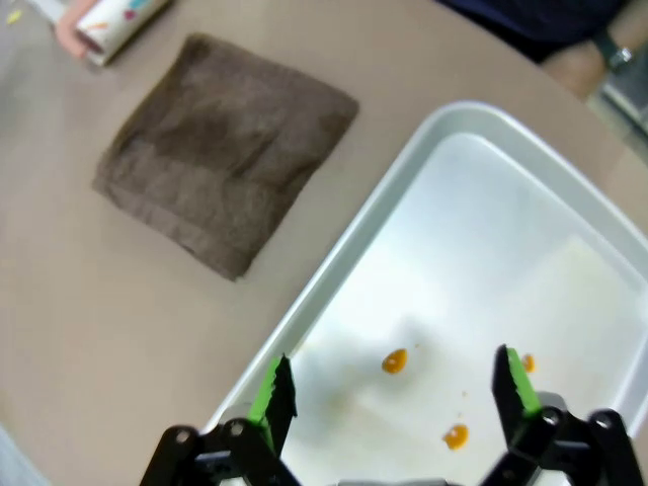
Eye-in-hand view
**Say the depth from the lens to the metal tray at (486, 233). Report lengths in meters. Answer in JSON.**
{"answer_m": 0.248}

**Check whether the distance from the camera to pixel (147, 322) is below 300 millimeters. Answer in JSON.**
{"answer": true}

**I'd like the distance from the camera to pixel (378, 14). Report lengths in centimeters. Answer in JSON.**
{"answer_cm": 28.3}

